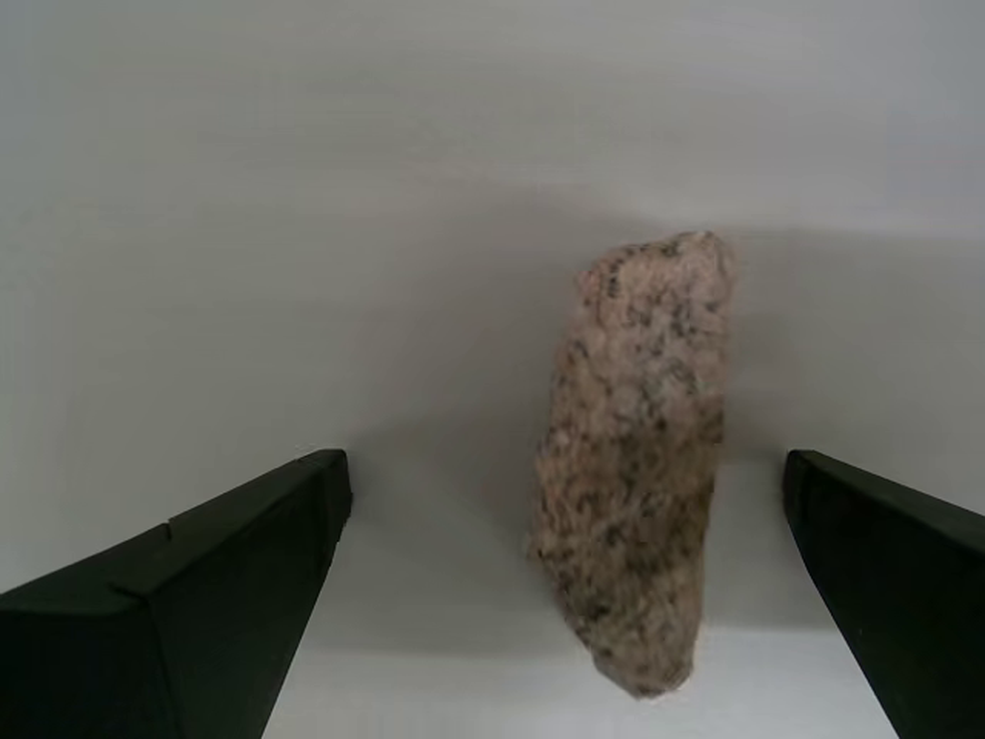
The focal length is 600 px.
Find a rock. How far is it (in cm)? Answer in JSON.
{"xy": [627, 454], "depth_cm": 7.7}
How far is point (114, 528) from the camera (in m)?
0.12
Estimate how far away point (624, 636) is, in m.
0.08
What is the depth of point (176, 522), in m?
0.07
